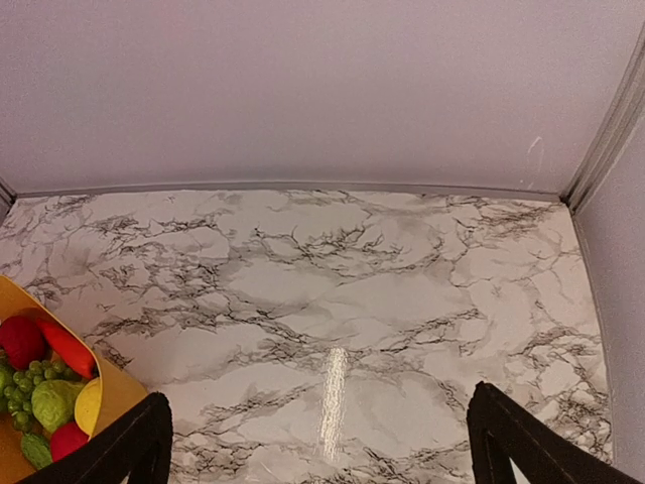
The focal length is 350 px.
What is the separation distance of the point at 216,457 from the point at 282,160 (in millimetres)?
398

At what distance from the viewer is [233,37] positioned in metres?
0.344

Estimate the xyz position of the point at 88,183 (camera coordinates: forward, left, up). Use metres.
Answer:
(0.581, 0.447, 0.110)

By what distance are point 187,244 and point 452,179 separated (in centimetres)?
39.5

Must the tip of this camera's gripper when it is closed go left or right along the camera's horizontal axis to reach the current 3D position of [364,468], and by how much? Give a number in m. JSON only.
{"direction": "right", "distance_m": 0.049}

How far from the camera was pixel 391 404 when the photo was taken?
1.073ft

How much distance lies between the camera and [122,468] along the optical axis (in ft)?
0.199

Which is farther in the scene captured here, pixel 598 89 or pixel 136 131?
pixel 136 131

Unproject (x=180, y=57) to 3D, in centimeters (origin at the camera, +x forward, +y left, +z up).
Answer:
(36.8, 16.5, 22.3)

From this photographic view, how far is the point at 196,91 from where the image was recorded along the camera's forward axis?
1.342ft

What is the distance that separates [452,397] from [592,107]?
1.311 ft

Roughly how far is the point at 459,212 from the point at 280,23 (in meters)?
0.332

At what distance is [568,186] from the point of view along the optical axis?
1.452ft

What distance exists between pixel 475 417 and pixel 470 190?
17.30 inches

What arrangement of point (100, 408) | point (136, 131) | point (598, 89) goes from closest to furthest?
point (100, 408) < point (598, 89) < point (136, 131)

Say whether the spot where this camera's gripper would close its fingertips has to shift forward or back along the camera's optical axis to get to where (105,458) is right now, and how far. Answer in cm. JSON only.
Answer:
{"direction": "back", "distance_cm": 3.5}

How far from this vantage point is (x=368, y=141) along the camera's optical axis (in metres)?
0.451

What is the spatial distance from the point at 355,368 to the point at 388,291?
3.90 inches

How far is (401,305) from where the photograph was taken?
0.389m

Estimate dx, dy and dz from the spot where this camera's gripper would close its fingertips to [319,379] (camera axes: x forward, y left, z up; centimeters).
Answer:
(25.7, -0.5, -9.8)

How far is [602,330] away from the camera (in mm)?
331

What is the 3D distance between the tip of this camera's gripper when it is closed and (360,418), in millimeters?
268

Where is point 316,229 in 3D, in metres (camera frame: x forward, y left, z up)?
(0.461, -0.003, 0.013)

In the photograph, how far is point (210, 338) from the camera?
0.390 meters

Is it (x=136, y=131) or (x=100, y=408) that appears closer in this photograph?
(x=100, y=408)

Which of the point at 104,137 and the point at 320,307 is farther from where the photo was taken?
the point at 104,137

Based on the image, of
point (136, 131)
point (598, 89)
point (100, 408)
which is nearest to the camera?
point (100, 408)
